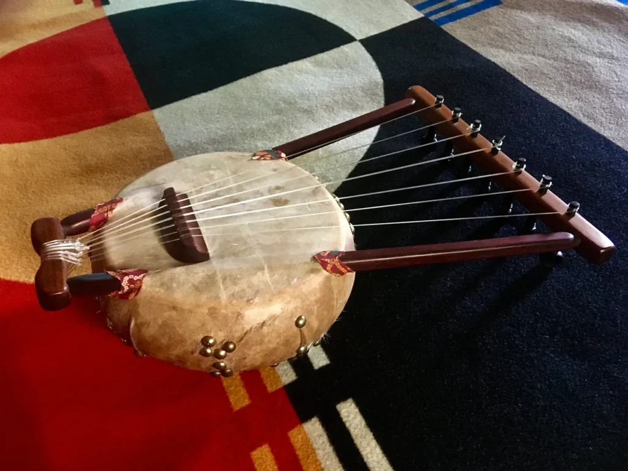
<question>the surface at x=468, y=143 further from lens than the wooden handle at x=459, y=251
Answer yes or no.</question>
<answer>Yes.</answer>
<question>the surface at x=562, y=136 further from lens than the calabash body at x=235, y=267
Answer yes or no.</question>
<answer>Yes.</answer>
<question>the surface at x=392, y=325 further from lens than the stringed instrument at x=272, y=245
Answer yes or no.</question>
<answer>Yes.</answer>
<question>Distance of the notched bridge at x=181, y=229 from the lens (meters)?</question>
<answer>0.958 m.</answer>
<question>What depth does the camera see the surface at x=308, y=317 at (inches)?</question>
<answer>38.0 in.</answer>
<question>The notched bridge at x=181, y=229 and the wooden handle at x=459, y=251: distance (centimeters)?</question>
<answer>34.6 cm.</answer>
